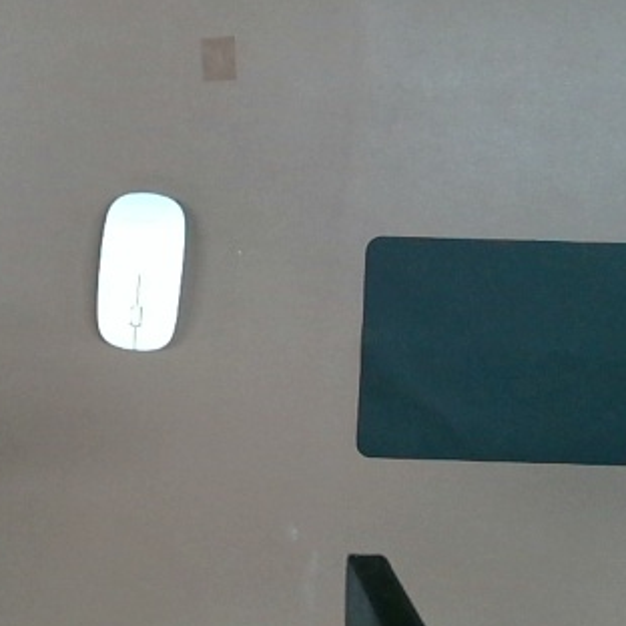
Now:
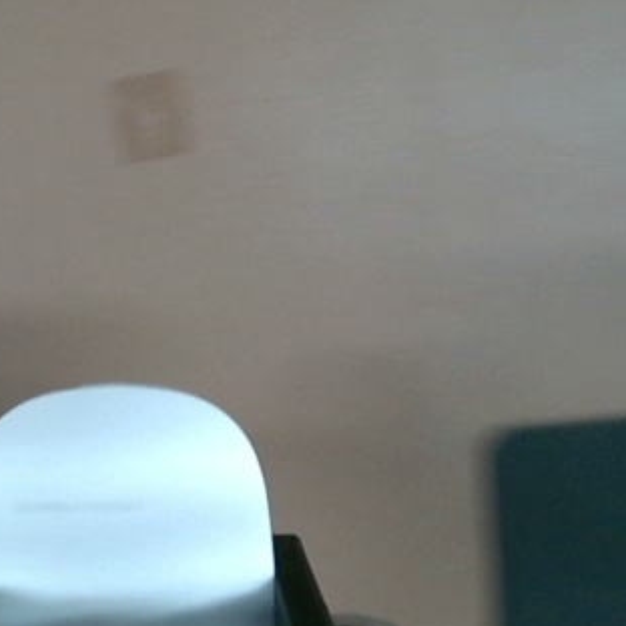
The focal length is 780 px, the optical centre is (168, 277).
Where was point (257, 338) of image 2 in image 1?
[253, 168]
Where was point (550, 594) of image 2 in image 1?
[384, 312]
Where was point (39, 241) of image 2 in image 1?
[152, 109]
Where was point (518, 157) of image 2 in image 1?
[392, 92]
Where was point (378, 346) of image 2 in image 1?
[312, 178]
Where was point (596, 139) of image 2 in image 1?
[432, 87]
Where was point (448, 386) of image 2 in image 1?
[345, 202]
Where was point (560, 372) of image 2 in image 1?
[401, 201]
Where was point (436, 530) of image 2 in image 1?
[331, 274]
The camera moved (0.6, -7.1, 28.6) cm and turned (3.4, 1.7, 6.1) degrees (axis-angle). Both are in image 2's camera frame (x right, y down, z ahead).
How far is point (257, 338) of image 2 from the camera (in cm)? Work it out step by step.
In image 1: (253, 168)
Lens distortion: small
Corrected for the turn = (253, 168) rotated by (-3.4, -1.7, -6.1) degrees = (220, 208)
Shift in y = 208 - 338 = -130 px
Pixels from centre = 208 - 277 = -69 px
Depth = (focal length × move down - pixels from centre × move ahead) / shift = (780 × (-7.1) - (-69) × 28.6) / (-130) = (-5538 - (-1973.4)) / (-130) = -3564.6 / (-130) = 27.4 cm
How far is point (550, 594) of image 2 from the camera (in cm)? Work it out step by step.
In image 1: (384, 312)
Lens distortion: small
Corrected for the turn = (384, 312) rotated by (-3.4, -1.7, -6.1) degrees = (365, 336)
Shift in y = 336 - 594 = -258 px
Pixels from centre = 336 - 277 = 59 px
Depth = (focal length × move down - pixels from centre × move ahead) / shift = (780 × (-7.1) - 59 × 28.6) / (-258) = (-5538 - 1687.4) / (-258) = -7225.4 / (-258) = 28.0 cm
